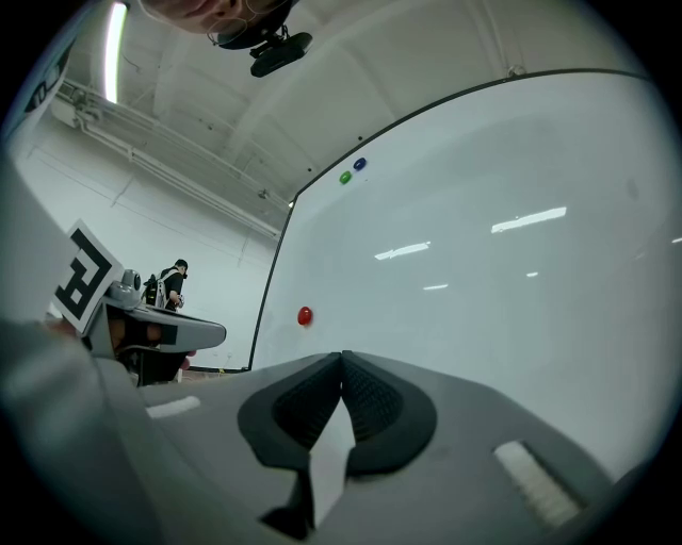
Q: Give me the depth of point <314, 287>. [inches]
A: 10.3 inches from the camera.
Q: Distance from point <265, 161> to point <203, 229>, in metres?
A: Roughly 1.559 metres.
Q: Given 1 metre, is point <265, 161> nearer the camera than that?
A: no
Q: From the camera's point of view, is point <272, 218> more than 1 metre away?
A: yes
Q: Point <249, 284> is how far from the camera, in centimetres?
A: About 260.3 centimetres from the camera.
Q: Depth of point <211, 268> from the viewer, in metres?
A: It's about 2.183 metres away.
